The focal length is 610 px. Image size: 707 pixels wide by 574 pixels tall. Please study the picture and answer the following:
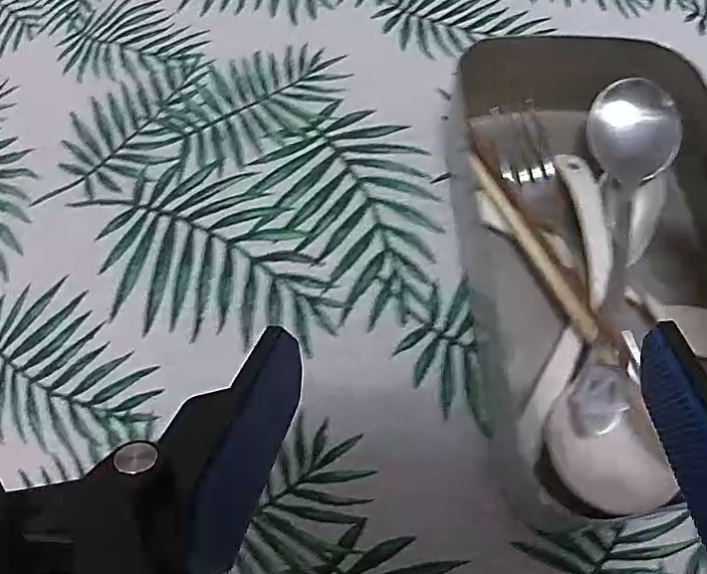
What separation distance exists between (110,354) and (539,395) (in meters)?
0.182

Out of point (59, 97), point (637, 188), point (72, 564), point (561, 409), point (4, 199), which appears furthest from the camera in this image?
point (59, 97)

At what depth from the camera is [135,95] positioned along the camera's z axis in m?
0.322

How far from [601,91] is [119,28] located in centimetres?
29.3

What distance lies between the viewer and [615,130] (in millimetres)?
252

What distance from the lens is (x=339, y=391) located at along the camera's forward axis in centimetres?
24.7

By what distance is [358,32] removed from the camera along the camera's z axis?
33.6 centimetres

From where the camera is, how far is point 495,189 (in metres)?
0.269

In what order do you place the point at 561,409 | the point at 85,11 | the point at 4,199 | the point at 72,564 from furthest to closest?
1. the point at 85,11
2. the point at 4,199
3. the point at 561,409
4. the point at 72,564

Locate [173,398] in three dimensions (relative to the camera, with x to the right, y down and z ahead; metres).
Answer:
(-0.076, 0.048, 0.247)

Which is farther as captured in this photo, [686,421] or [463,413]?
[463,413]

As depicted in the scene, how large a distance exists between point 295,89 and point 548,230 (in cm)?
15.5

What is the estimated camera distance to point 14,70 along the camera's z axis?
339 mm

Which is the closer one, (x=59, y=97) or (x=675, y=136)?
(x=675, y=136)

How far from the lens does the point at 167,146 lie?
0.304m

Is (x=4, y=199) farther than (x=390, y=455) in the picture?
Yes

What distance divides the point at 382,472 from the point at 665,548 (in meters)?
0.117

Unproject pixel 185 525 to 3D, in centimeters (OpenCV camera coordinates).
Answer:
(-2.5, 3.5, 8.2)

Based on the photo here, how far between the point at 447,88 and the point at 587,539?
0.235m

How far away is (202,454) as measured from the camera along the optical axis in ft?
0.307

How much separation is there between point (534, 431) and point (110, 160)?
0.794ft

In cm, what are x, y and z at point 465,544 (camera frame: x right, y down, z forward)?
(3.8, 10.0, 21.7)

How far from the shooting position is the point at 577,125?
294 millimetres
